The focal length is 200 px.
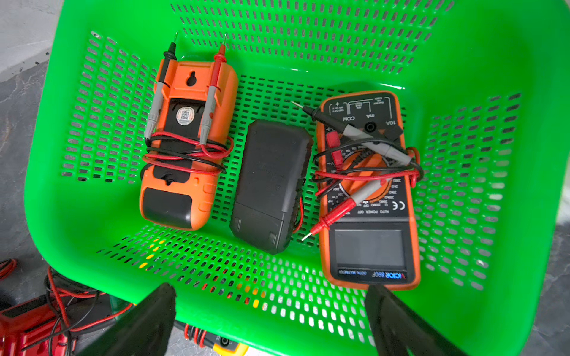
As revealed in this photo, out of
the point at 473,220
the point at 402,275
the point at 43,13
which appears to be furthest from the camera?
the point at 43,13

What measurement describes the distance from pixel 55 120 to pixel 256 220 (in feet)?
0.63

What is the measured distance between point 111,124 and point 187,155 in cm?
9.1

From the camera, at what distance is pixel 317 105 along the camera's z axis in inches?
9.05

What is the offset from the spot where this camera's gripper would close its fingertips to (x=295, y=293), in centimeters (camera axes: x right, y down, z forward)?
(1.8, 4.4, 8.1)

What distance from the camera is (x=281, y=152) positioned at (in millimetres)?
187

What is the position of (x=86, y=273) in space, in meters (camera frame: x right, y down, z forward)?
(-0.150, 0.070, 0.159)

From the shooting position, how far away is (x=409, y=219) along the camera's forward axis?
0.17 metres

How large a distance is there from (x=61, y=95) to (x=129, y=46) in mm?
78

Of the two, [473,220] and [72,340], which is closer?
[473,220]

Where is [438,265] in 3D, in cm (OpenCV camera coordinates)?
(13.5, 6.7, 16.4)

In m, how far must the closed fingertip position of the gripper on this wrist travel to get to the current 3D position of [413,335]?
0.05

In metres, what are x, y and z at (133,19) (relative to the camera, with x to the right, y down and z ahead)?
(-0.137, -0.144, 0.194)

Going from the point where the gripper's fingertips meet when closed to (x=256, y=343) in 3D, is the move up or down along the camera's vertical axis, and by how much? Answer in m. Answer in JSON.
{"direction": "down", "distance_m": 0.055}

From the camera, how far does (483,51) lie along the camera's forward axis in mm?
150

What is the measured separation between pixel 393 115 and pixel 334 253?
0.13 m

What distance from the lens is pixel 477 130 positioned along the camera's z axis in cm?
15.7

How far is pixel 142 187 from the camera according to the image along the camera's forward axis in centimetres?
20.4

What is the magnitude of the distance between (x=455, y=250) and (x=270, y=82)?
0.23 metres

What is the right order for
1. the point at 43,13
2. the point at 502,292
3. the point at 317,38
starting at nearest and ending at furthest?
the point at 502,292, the point at 317,38, the point at 43,13

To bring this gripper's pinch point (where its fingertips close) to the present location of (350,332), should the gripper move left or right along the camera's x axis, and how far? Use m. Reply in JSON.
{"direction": "right", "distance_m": 0.056}

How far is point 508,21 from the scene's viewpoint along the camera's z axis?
0.13 meters

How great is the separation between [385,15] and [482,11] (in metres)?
0.06

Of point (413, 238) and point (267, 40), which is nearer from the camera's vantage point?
point (413, 238)

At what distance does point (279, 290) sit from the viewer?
17.5cm

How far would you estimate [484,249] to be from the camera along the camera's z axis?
0.443ft
